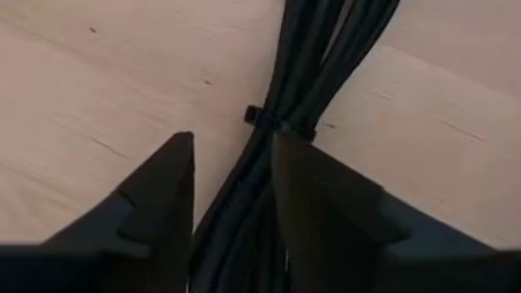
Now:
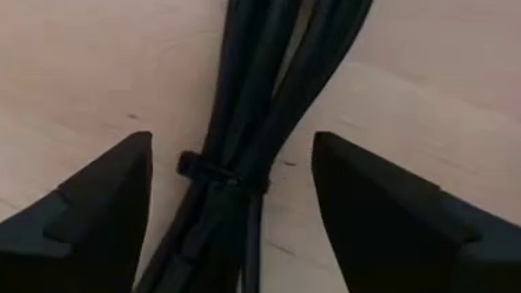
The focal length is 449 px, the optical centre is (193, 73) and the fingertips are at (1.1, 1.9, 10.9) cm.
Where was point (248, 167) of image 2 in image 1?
[299, 120]
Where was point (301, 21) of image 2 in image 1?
[344, 10]
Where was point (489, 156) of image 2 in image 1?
[497, 128]
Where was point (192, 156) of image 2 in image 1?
[256, 109]
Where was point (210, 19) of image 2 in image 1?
[271, 9]
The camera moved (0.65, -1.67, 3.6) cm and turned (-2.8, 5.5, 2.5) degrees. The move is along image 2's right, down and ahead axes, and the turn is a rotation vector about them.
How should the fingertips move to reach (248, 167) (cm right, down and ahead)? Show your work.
In image 1: (299, 120)
Lens distortion: small
Without the rotation = (299, 120) rotated by (2.8, -5.5, -2.5) degrees = (255, 94)
Parallax in y = 94 - 167 = -73 px
Pixels from centre = 94 - 73 = 21 px
Depth = (focal length * move down - pixels from centre * move ahead) / parallax = (449 * (-1.67) - 21 * 3.6) / (-73) = (-749.83 - 75.6) / (-73) = -825.43 / (-73) = 11.3 cm
Right of the camera = (x - centre x) * depth / focal length = (248 - 193) * 11.3 / 449 = 1.4 cm
Down from the camera = (y - centre y) * depth / focal length = (167 - 73) * 11.3 / 449 = 2.4 cm
From the fingertips = (right, down, depth) - fingertips = (1.4, 2.4, 11.3) - (1.1, 1.9, 10.9) = (0.3, 0.5, 0.4) cm
Between the fingers? yes
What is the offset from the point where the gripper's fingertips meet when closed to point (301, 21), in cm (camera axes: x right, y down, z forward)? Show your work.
In image 1: (344, 10)
Lens distortion: small
Without the rotation = (344, 10) rotated by (2.8, -5.5, -2.5) degrees = (295, -16)
Parallax in y = -16 - 21 = -37 px
Pixels from centre = -16 - 73 = -89 px
Depth = (focal length * move down - pixels from centre * move ahead) / parallax = (449 * (-1.67) - (-89) * 3.6) / (-37) = (-749.83 - (-320.4)) / (-37) = -429.43 / (-37) = 11.6 cm
Right of the camera = (x - centre x) * depth / focal length = (301 - 193) * 11.6 / 449 = 2.8 cm
Down from the camera = (y - centre y) * depth / focal length = (21 - 73) * 11.6 / 449 = -1.3 cm
From the fingertips = (right, down, depth) - fingertips = (2.8, -1.3, 11.6) - (1.1, 1.9, 10.9) = (1.7, -3.2, 0.7) cm
Between the fingers? no
